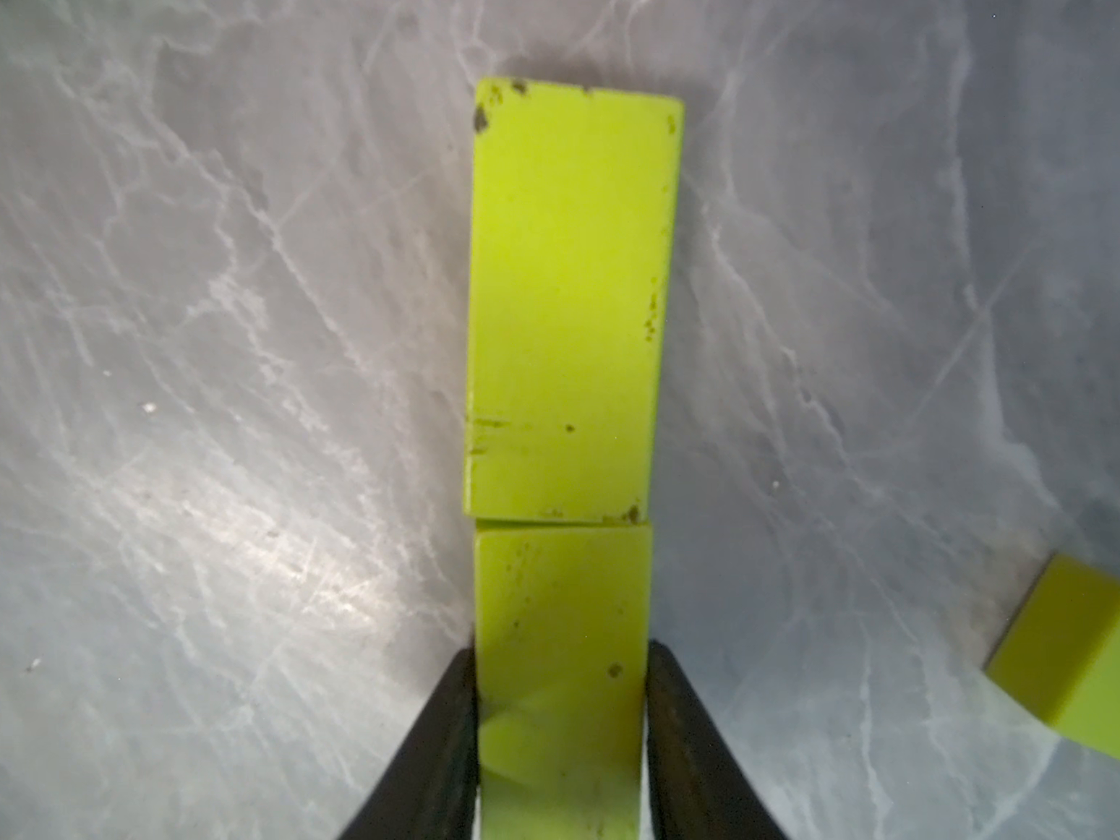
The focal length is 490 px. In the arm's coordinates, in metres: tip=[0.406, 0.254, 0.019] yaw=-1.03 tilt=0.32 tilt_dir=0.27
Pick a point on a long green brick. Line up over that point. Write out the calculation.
Long green brick: at (566, 295)
Where the gripper would land: (568, 674)
Error right in the picture ≈ -0.002 m
Error up in the picture ≈ 0.067 m
Picture right, in the arm's axes = (cos(yaw), sin(yaw)) = (cos(-1.03), sin(-1.03)) = (0.515, -0.857)
Picture up, in the arm's axes = (-sin(yaw), cos(yaw)) = (0.857, 0.515)
Move = error right × picture right + error up × picture up = -0.002 × (0.515, -0.857) + 0.067 × (0.857, 0.515) = (0.056, 0.036) m
Goal = tip + move = (0.406, 0.254) + (0.056, 0.036) = (0.462, 0.290) m
Distance to move = √(0.056² + 0.036²) = 0.067 m
Lined up already (within 0.02 m)? 0.067 ≥ 0.02, so no
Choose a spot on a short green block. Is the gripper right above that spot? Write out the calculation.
Short green block: at (562, 588)
Where the gripper would land: (568, 674)
Error right in the picture ≈ -0.003 m
Error up in the picture ≈ 0.023 m
Picture right, in the arm's axes = (cos(yaw), sin(yaw)) = (cos(-1.03), sin(-1.03)) = (0.515, -0.857)
Picture up, in the arm's axes = (-sin(yaw), cos(yaw)) = (0.857, 0.515)
Move = error right × picture right + error up × picture up = -0.003 × (0.515, -0.857) + 0.023 × (0.857, 0.515) = (0.018, 0.014) m
Goal = tip + move = (0.406, 0.254) + (0.018, 0.014) = (0.424, 0.268) m
Distance to move = √(0.018² + 0.014²) = 0.023 m
Lined up (within 0.02 m)? 0.023 ≥ 0.02, so no
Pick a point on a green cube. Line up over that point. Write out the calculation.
Green cube: at (1117, 663)
Where the gripper would land: (568, 674)
Error right in the picture ≈ 0.105 m
Error up in the picture ≈ 0.004 m
Picture right, in the arm's axes = (cos(yaw), sin(yaw)) = (cos(-1.03), sin(-1.03)) = (0.515, -0.857)
Picture up, in the arm's axes = (-sin(yaw), cos(yaw)) = (0.857, 0.515)
Move = error right × picture right + error up × picture up = 0.105 × (0.515, -0.857) + 0.004 × (0.857, 0.515) = (0.058, -0.088) m
Goal = tip + move = (0.406, 0.254) + (0.058, -0.088) = (0.464, 0.166) m
Distance to move = √(0.058² + (-0.088)²) = 0.105 m
Lined up already (within 0.02 m)? 0.105 ≥ 0.02, so no
